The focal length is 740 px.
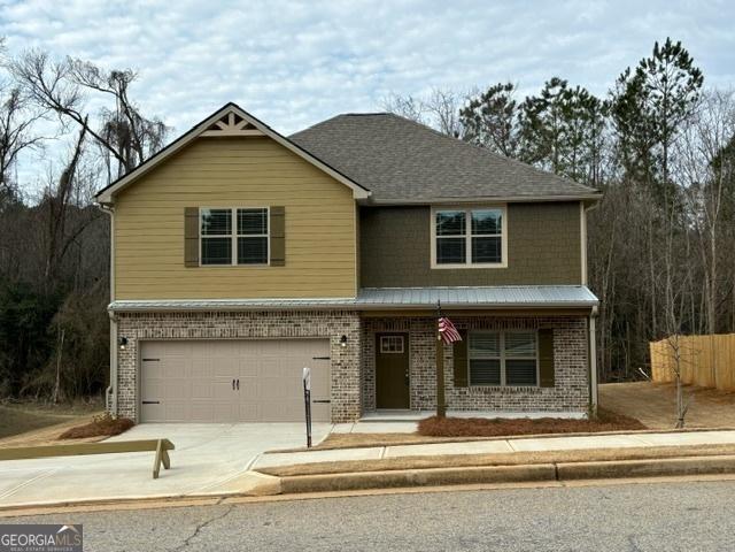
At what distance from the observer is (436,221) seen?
18.2m

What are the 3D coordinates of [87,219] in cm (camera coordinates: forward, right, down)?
(3928, -1477, -300)

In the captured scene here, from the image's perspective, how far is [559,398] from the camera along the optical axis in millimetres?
17172

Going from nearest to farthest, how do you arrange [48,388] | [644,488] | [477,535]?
[477,535] → [644,488] → [48,388]

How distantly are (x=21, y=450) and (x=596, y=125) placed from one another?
32.4 m

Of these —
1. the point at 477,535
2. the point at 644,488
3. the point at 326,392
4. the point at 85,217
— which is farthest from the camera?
the point at 85,217

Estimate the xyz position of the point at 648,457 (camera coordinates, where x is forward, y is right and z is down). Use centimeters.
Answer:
(905, 342, 220)

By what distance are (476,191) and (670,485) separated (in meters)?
10.8

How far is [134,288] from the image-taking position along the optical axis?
17.3m

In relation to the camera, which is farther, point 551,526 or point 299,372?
point 299,372

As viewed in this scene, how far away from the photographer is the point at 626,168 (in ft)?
118

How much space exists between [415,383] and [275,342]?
3.46m

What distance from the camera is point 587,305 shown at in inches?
644

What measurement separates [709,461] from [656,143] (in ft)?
96.4

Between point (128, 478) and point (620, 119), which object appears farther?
point (620, 119)

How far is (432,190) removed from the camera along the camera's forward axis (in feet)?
60.0

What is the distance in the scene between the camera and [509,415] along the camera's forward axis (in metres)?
16.7

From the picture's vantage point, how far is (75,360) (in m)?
31.7

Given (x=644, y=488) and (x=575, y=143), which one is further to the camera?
(x=575, y=143)

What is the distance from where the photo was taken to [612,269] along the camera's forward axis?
36625 mm

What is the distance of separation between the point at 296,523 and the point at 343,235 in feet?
33.9

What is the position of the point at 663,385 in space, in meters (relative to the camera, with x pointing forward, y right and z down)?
(27.98, 11.13, 4.13)

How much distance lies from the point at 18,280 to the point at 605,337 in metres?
28.9
